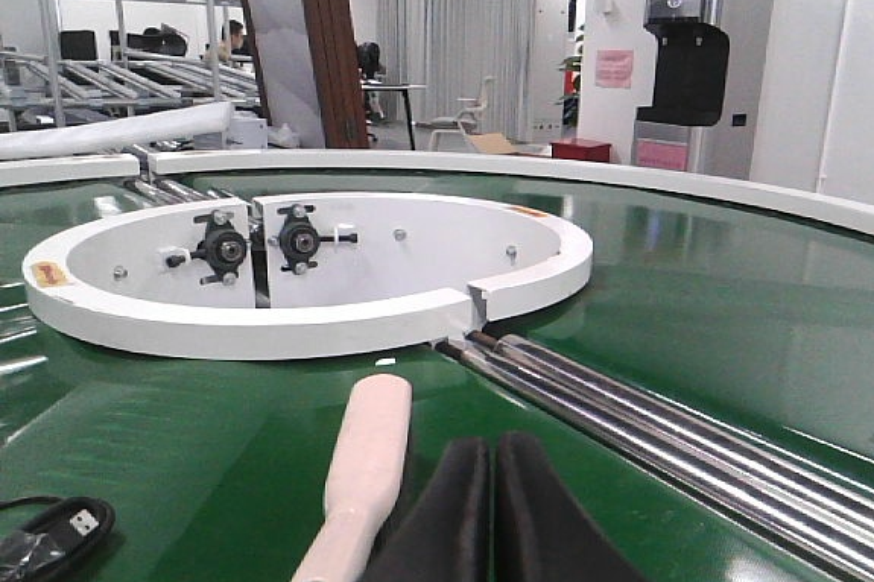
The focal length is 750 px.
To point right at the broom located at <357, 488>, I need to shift 5.9 centimeters left and 14.0 centimeters down.
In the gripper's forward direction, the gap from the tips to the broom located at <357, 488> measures 19.9 centimeters.
